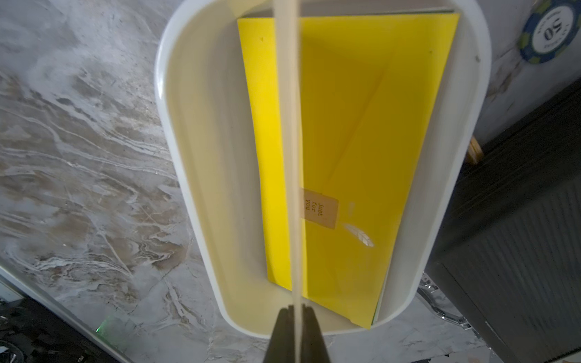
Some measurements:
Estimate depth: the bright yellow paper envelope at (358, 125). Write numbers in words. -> Thirteen centimetres.
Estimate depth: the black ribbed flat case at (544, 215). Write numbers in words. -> Sixteen centimetres.
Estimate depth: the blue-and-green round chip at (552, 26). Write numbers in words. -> Sixteen centimetres.
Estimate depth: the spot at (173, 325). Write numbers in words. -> Thirty centimetres.
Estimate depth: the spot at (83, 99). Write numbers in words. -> Seventeen centimetres.
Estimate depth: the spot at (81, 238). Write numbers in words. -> Twenty-three centimetres.
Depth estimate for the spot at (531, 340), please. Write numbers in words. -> Twenty-five centimetres.
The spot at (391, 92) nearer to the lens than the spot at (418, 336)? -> Yep.
